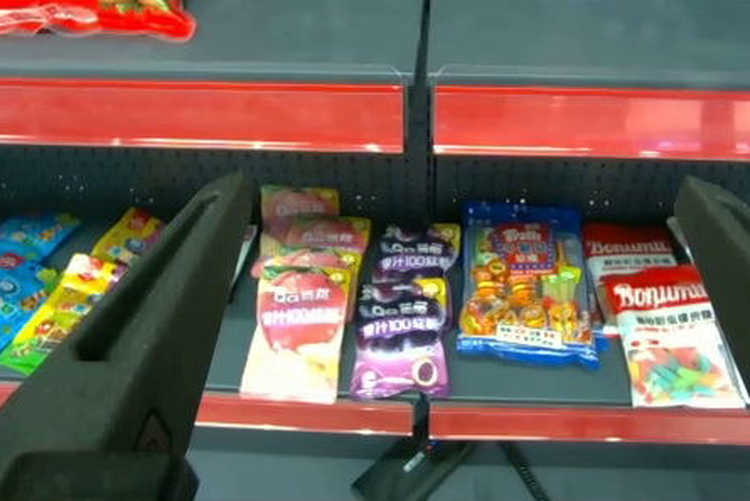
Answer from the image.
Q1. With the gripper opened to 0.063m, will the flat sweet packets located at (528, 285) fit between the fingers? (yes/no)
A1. no

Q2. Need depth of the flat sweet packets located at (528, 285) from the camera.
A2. 0.672m

